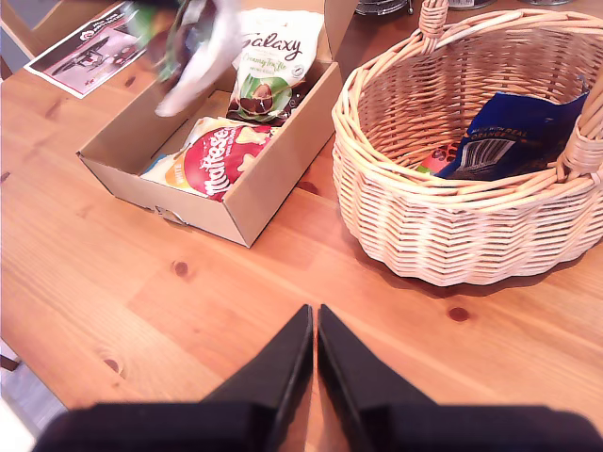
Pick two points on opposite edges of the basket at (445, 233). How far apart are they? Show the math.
Real size ≈ 20.2 cm
Edge pixels: (467, 19), (467, 282)
Apparent size = 282 - 19 = 263 px
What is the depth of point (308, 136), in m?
0.42
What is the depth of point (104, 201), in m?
0.49
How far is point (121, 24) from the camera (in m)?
0.77
